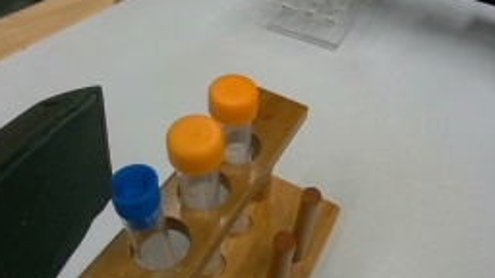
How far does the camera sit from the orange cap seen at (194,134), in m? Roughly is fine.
0.15 meters

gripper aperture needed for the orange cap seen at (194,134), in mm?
20 millimeters

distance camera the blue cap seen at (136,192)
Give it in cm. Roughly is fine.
14 centimeters

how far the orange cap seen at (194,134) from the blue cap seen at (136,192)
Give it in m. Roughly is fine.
0.03 meters

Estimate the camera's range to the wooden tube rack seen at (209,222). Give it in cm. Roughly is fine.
17 centimeters

